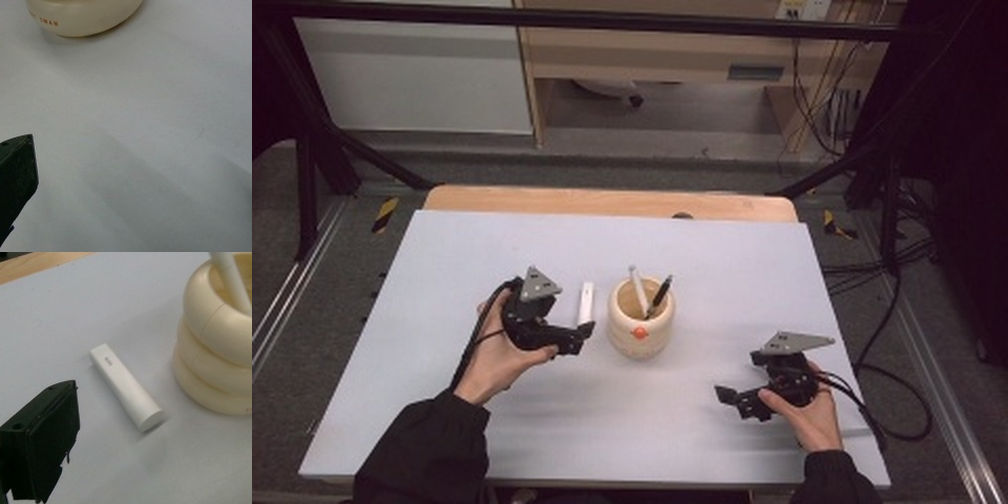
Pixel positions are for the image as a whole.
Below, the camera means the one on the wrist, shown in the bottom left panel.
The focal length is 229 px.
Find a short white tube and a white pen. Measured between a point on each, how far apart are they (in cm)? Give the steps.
Short white tube: pixel (126, 386), depth ≈ 19.1 cm
White pen: pixel (231, 281), depth ≈ 14.8 cm
Gap in the image plane ≈ 10.1 cm
Depth gap = 19.1 - 14.8 = 4.3 cm
Straight-line distance = √(gap in the image plane² + depth gap²) = √(10.1² + 4.3²) = 11.0 cm
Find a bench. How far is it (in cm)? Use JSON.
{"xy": [3, 346], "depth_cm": 23.9}
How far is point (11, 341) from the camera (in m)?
0.243
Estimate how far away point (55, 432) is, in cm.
7.6
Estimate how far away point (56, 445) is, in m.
0.077
